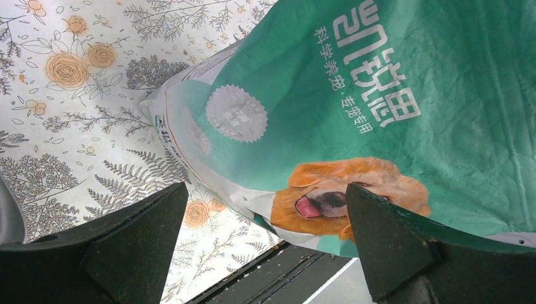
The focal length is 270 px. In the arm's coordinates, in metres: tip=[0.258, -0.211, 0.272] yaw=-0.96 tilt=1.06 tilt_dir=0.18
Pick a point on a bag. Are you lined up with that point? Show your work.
Bag: at (371, 93)
Spot straight below the gripper: (150, 176)
Gap right in the image: about 0.025 m
Gap up in the image: about 0.046 m
Image right, in the arm's axes = (cos(yaw), sin(yaw)) = (cos(-0.96), sin(-0.96)) = (0.574, -0.819)
Image up, in the arm's axes = (-sin(yaw), cos(yaw)) = (0.819, 0.574)
Move = gap right * image right + gap up * image up = 0.025 * (0.574, -0.819) + 0.046 * (0.819, 0.574) = (0.052, 0.006) m
Target = tip + move = (0.258, -0.211) + (0.052, 0.006) = (0.310, -0.205) m
Distance to move = sqrt(0.052^2 + 0.006^2) = 0.052 m
Lined up (within 0.02 m)? 0.052 >= 0.02, so no
